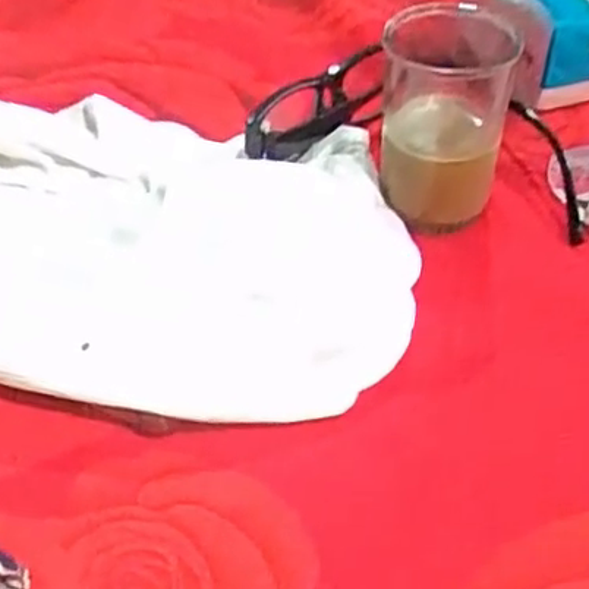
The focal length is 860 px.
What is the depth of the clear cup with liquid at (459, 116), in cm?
36.3
